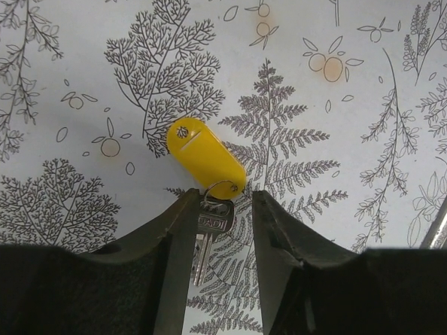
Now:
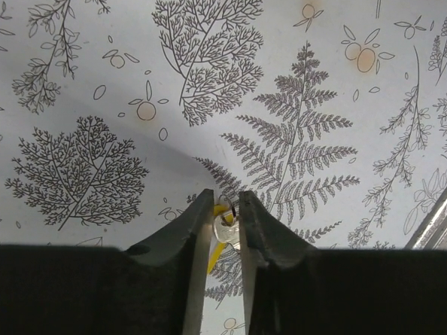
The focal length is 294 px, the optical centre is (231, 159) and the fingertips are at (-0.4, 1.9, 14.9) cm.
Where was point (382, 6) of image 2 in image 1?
[341, 13]
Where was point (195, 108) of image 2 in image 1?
[159, 139]
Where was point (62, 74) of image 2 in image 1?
[23, 121]
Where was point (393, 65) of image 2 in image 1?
[363, 71]
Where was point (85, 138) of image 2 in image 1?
[52, 180]
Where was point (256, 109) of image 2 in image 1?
[223, 133]
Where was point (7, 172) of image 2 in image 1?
out of view
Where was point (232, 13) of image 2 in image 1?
[185, 41]
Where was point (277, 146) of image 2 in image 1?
[250, 168]
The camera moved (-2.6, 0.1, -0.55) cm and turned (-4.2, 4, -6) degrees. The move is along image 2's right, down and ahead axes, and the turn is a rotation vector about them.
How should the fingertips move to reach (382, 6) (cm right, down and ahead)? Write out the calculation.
Match in image 1: (341, 13)
Lens distortion: small
Corrected for the turn = (341, 13) rotated by (4.2, -4, 6) degrees = (338, 1)
Shift in x = 338 - 382 = -44 px
Pixels from centre = 338 - 231 = 107 px
Depth = (focal length × move right - pixels from centre × move ahead) / shift = (294 × (-2.6) - 107 × (-0.55)) / (-44) = (-764.4 - (-58.85)) / (-44) = -705.55 / (-44) = 16.0 cm
Right of the camera ≈ 8.4 cm
Down from the camera ≈ -8.5 cm
Offset = (right, down, depth) - fingertips = (8.4, -8.5, 16.0) - (-0.4, 1.9, 14.9) = (8.8, -10.4, 1.1) cm
Would the fingertips close on that exact spot? no
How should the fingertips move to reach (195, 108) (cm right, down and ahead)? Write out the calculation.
Match in image 1: (159, 139)
Lens distortion: small
Corrected for the turn = (159, 139) rotated by (4.2, -4, 6) degrees = (140, 108)
Shift in x = 140 - 195 = -55 px
Pixels from centre = 140 - 231 = -91 px
Depth = (focal length × move right - pixels from centre × move ahead) / shift = (294 × (-2.6) - (-91) × (-0.55)) / (-55) = (-764.4 - 50.05) / (-55) = -814.45 / (-55) = 14.8 cm
Right of the camera = (x - centre x) × depth / focal length = (195 - 231) × 14.8 / 294 = -1.8 cm
Down from the camera = (y - centre y) × depth / focal length = (108 - 159) × 14.8 / 294 = -2.6 cm
Offset = (right, down, depth) - fingertips = (-1.8, -2.6, 14.8) - (-0.4, 1.9, 14.9) = (-1.4, -4.5, -0.1) cm
Would the fingertips close on that exact spot? no
